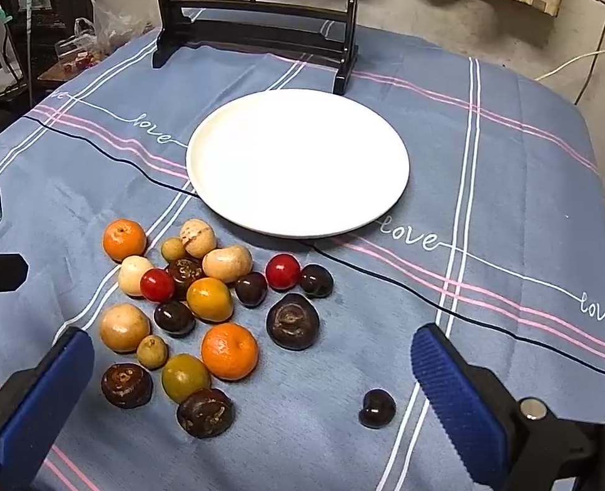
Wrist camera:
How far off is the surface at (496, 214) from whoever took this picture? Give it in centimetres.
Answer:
41.6 centimetres
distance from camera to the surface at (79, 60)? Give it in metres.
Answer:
1.139 metres
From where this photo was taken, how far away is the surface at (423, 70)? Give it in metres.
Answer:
0.605 metres
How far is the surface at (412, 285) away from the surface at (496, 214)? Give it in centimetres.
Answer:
15.4 centimetres
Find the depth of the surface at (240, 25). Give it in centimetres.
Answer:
59.8 centimetres
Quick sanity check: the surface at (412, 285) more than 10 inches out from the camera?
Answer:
Yes
